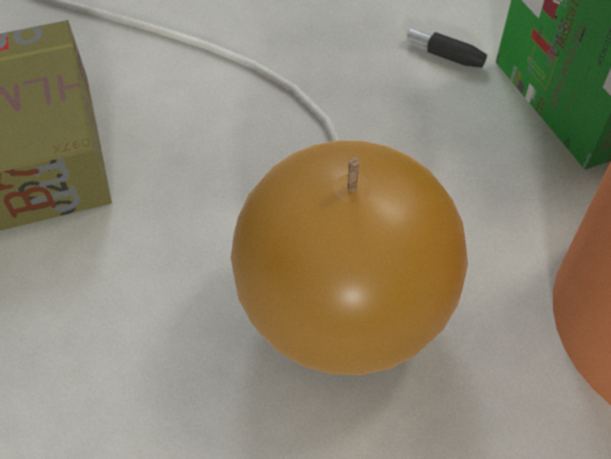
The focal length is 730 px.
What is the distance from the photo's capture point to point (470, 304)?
9.35 inches

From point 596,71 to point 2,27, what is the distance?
24.8cm

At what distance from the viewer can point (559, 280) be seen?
0.232 m

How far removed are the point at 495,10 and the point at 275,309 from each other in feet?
0.672

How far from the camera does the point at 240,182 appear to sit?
0.884ft

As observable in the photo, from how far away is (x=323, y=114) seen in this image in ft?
0.934

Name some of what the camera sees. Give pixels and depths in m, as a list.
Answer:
- plug (449, 48): 0.301 m

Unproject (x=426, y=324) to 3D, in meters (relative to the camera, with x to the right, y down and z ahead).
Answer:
(0.031, 0.025, 0.189)

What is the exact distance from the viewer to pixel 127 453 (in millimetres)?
210

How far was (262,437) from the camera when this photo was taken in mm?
212

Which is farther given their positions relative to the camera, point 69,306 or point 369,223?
point 69,306

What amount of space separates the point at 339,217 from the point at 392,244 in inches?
0.58

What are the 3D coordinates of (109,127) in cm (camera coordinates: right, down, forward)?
(-7.7, -4.0, 28.7)

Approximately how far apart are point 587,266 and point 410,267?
58 mm

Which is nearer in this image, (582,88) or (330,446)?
(330,446)

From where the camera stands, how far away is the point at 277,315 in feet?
0.618

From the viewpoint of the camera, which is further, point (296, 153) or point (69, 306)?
point (69, 306)

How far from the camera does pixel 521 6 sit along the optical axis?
0.275 meters
